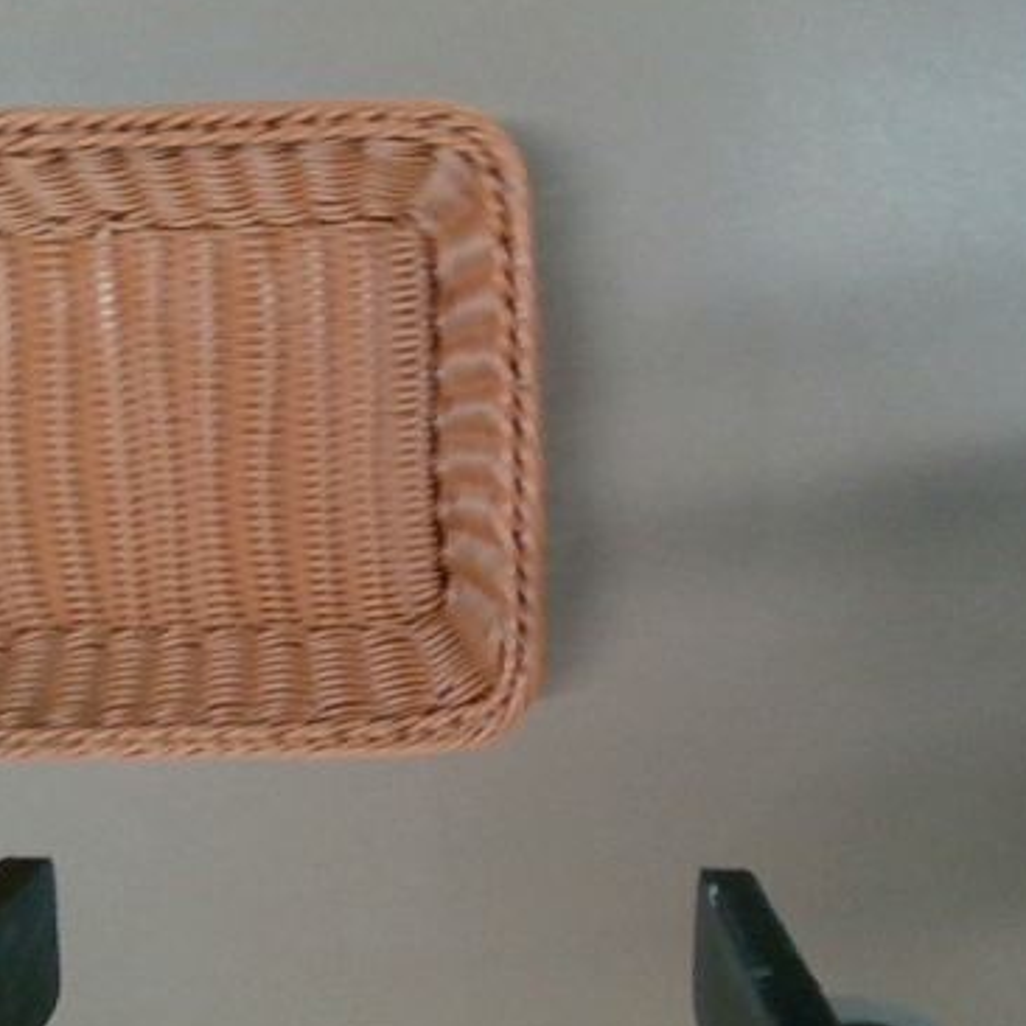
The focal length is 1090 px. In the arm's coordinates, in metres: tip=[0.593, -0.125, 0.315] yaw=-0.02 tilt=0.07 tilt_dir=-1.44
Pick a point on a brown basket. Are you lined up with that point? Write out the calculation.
Brown basket: pixel (54, 433)
Spot straight below the gripper: (415, 550)
Gap right in the image ≈ -0.152 m
Gap up in the image ≈ 0.054 m
Image right, in the arm's axes = (cos(yaw), sin(yaw)) = (cos(-0.02), sin(-0.02)) = (1.000, -0.020)
Image up, in the arm's axes = (-sin(yaw), cos(yaw)) = (0.020, 1.000)
Move = gap right * image right + gap up * image up = -0.152 * (1.000, -0.020) + 0.054 * (0.020, 1.000) = (-0.151, 0.057) m
Target = tip + move = (0.593, -0.125) + (-0.151, 0.057) = (0.442, -0.068) m
Length of the move = sqrt((-0.151)^2 + 0.057^2) = 0.161 m
Lined up (within 0.02 m)? 0.161 >= 0.02, so no
